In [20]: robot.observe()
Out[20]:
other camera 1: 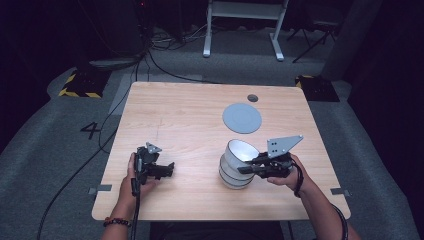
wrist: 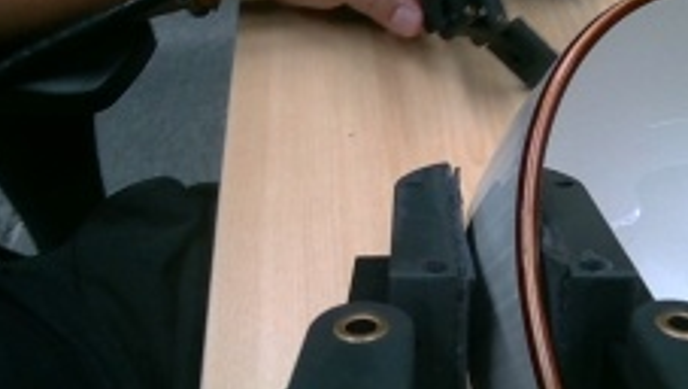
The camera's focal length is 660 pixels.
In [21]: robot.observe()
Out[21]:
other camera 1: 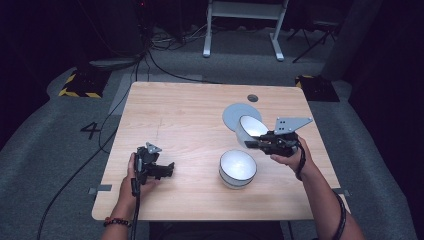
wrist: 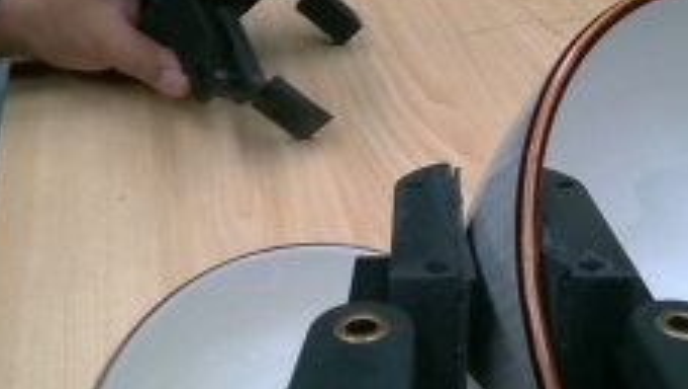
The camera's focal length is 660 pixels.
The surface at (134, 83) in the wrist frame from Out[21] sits 43 cm from the camera.
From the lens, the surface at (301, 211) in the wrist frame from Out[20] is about 31 cm away.
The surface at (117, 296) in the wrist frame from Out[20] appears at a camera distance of 34 cm.
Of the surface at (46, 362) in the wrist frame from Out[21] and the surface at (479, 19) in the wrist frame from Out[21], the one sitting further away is the surface at (479, 19) in the wrist frame from Out[21].
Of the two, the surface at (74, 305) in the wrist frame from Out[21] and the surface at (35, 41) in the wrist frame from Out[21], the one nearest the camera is the surface at (74, 305) in the wrist frame from Out[21].
